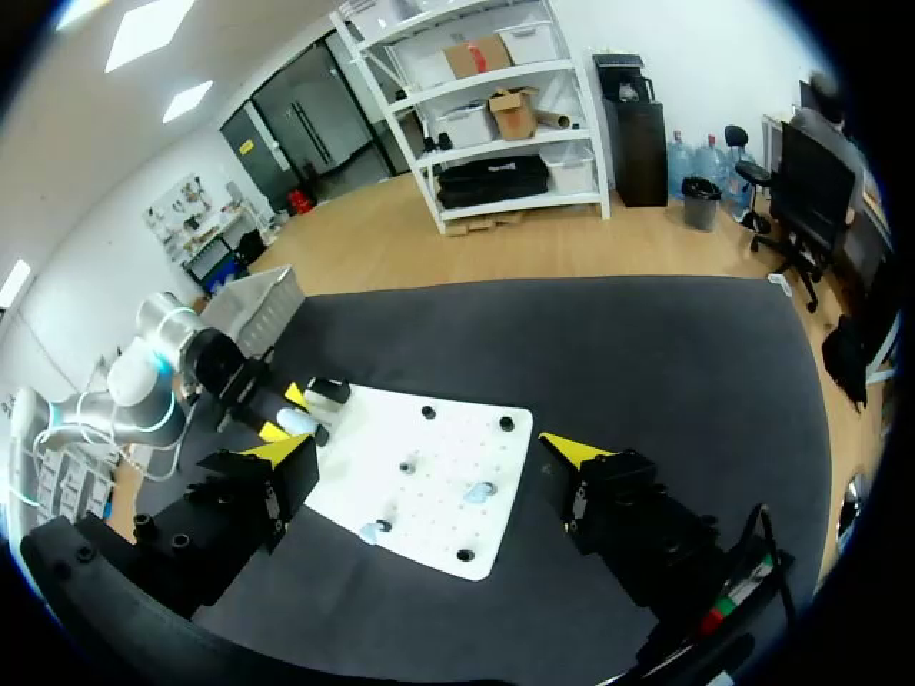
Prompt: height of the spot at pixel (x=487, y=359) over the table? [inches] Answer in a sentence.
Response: Relative to the table, the height of the spot at pixel (x=487, y=359) is 0.0 inches.

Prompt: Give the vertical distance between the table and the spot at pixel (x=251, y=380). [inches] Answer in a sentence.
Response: Relative to the table, the height of the spot at pixel (x=251, y=380) is 3.2 inches.

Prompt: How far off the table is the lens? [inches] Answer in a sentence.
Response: The lens's height over the table is 10.3 inches.

